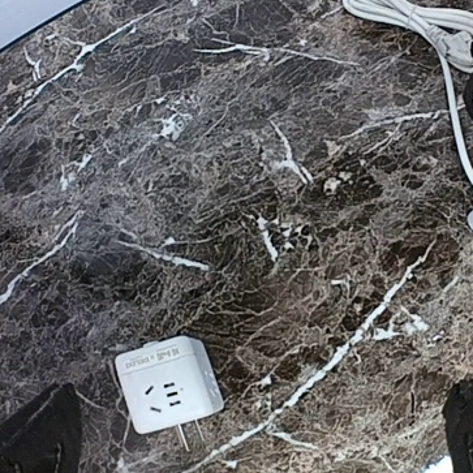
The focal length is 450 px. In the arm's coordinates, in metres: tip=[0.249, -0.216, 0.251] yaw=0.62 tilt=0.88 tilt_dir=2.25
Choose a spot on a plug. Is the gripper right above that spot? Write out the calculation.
Plug: pixel (168, 381)
Going straight down, the gripper lands at: (292, 391)
Offset right in the picture ~ -0.078 m
Offset up in the picture ~ 0.008 m
Picture right, in the arm's axes = (cos(yaw), sin(yaw)) = (cos(0.62), sin(0.62)) = (0.814, 0.581)
Picture up, in the arm's axes = (-sin(yaw), cos(yaw)) = (-0.581, 0.814)
Move = offset right * picture right + offset up * picture up = -0.078 * (0.814, 0.581) + 0.008 * (-0.581, 0.814) = (-0.068, -0.039) m
Target = tip + move = (0.249, -0.216) + (-0.068, -0.039) = (0.181, -0.255) m
Length of the move = sqrt((-0.068)**2 + (-0.039)**2) = 0.078 m
Lined up (within 0.02 m)? 0.078 >= 0.02, so no
